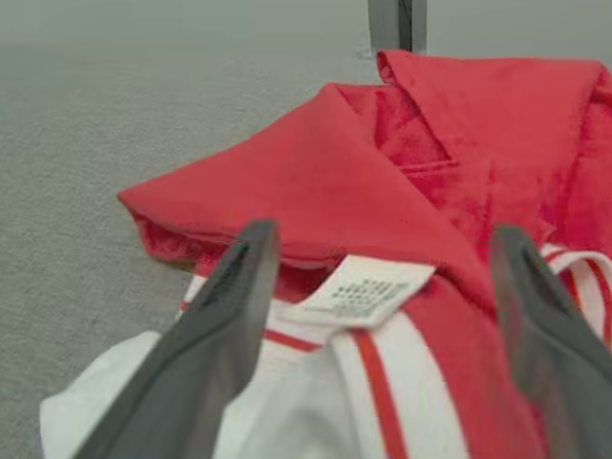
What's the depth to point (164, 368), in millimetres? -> 79 millimetres
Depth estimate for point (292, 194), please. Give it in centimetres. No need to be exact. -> 19 centimetres
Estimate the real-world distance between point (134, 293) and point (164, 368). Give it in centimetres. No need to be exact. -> 14 centimetres
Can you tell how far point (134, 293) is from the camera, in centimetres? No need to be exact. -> 21 centimetres
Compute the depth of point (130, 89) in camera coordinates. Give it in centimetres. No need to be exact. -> 36 centimetres
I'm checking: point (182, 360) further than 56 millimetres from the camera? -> yep
